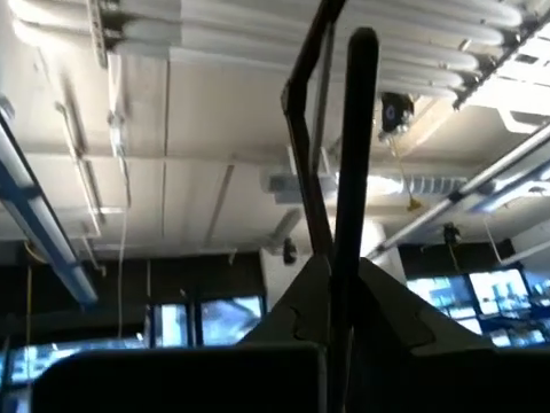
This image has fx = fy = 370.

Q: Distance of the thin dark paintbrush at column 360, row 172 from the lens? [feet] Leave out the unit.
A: 0.3
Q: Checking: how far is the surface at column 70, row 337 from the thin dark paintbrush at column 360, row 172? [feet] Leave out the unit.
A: 15.7
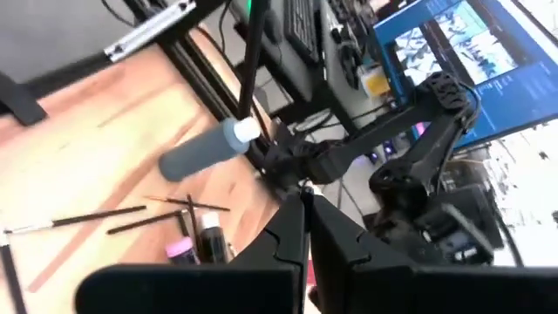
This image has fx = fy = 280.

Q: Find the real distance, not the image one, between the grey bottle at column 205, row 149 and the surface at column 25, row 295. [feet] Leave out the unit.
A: 0.7
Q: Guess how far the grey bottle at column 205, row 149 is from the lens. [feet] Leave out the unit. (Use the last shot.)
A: 1.2
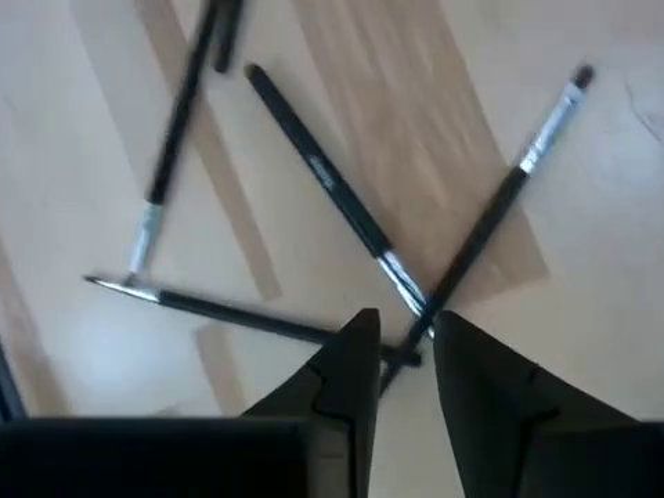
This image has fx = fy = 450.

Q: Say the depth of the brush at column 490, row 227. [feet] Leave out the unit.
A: 0.5
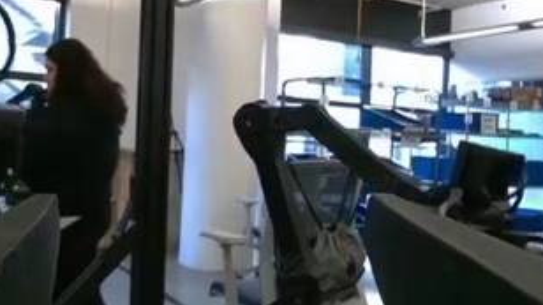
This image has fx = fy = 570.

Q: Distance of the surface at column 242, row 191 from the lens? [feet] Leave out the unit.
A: 15.6
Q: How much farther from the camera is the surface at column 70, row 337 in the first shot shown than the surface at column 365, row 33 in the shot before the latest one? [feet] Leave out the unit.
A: 12.9
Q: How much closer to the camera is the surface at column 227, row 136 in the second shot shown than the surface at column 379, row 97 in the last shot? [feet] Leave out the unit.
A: 18.0
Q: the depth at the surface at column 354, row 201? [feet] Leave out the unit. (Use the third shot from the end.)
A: 11.7
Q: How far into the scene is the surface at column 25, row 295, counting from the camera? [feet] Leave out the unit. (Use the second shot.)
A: 0.8
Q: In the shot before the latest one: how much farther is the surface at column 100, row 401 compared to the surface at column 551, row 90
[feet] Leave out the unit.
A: 0.2
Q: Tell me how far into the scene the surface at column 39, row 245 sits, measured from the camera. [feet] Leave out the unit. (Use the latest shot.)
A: 0.3
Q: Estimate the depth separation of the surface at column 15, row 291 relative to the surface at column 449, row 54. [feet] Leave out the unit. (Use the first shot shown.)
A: 7.3
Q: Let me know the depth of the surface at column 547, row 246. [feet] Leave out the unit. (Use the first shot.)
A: 15.9
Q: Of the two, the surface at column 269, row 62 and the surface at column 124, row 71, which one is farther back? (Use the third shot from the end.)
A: surface at column 269, row 62
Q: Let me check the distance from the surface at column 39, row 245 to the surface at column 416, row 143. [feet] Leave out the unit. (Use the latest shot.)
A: 19.5
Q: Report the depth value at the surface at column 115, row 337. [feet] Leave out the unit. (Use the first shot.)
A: 13.8
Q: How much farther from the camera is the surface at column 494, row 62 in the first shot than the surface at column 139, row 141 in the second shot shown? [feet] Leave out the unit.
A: 5.3
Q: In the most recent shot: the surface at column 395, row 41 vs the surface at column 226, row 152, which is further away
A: surface at column 395, row 41
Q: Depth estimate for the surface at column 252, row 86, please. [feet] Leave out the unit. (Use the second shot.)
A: 1.7
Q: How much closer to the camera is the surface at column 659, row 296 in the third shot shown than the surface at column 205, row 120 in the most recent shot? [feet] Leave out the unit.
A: 15.7
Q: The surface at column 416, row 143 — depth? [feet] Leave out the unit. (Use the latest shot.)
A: 19.2
